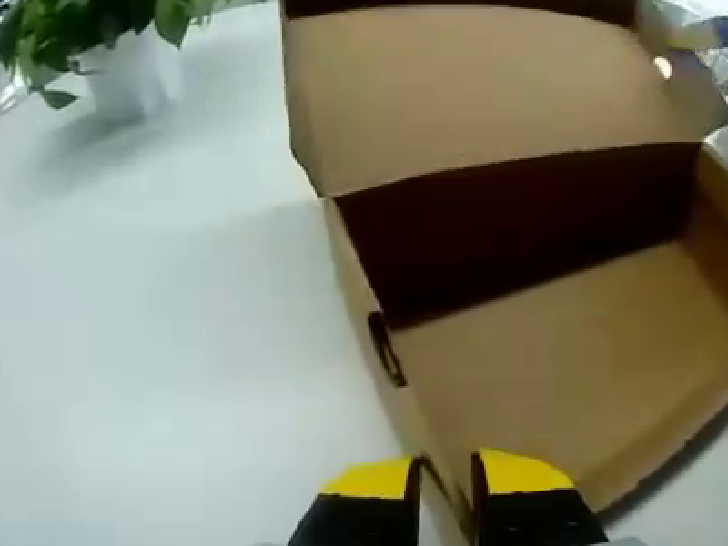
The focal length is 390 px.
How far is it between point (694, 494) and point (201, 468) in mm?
291

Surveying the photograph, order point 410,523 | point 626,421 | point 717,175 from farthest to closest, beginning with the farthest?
point 717,175
point 626,421
point 410,523

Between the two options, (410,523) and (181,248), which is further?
(181,248)

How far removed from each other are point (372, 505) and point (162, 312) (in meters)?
0.221

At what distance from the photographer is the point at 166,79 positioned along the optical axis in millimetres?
435

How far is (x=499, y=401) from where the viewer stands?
0.629 ft

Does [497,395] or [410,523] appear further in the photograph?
[497,395]

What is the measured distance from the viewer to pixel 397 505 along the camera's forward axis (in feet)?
0.266

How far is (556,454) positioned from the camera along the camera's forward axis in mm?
170

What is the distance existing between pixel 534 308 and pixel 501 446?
92 millimetres

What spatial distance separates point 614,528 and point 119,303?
0.359 meters

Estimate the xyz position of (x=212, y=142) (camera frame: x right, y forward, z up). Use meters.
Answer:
(-0.167, 0.371, 0.135)

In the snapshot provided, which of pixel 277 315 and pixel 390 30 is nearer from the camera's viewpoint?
pixel 390 30

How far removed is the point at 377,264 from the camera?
7.92 inches

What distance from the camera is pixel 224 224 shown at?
292 mm

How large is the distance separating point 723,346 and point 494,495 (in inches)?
10.17

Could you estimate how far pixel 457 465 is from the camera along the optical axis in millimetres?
174

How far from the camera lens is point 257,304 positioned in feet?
0.804

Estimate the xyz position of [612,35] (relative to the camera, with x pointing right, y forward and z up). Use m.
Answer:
(0.191, 0.223, 0.203)

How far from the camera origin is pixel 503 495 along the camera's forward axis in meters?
0.077

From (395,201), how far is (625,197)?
0.568ft

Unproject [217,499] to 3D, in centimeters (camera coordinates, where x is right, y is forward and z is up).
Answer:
(-8.6, 17.1, -11.8)

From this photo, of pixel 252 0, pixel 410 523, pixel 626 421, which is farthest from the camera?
pixel 252 0
